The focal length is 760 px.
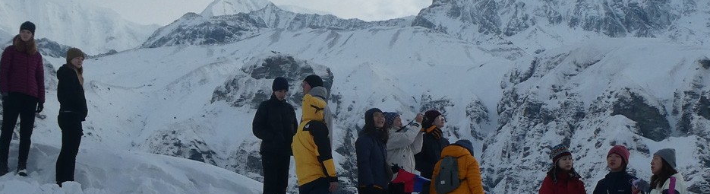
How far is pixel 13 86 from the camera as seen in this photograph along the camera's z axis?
9.45 metres

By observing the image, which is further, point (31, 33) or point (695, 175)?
point (695, 175)

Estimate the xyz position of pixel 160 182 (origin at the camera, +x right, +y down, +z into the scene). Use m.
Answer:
(-2.68, 1.19, 10.26)

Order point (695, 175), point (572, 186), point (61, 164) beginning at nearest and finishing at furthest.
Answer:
point (572, 186), point (61, 164), point (695, 175)

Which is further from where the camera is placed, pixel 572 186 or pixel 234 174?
pixel 234 174

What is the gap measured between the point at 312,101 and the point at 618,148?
3.08m

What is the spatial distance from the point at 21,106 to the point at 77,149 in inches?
36.7

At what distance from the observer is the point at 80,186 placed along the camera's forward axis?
8.83 metres

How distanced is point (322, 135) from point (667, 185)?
3317 millimetres

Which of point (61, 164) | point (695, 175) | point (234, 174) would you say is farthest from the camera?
point (695, 175)

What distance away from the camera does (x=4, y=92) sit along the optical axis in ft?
31.3

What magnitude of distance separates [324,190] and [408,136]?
1285 millimetres

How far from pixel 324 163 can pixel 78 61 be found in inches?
148

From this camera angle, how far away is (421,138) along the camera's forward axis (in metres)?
9.24

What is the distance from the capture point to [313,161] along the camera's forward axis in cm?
820

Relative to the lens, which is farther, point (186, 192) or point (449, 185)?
point (186, 192)

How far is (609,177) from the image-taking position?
7.90 m

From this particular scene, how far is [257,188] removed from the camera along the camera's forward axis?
11736mm

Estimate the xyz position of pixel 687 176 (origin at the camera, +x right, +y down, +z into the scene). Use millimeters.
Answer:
(34030, 8204, 83683)

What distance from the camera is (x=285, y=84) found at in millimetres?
8934

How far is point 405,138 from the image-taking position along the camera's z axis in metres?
8.87

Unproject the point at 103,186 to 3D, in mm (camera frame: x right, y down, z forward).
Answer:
(-3372, 1200, 9915)

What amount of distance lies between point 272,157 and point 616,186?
12.0 feet
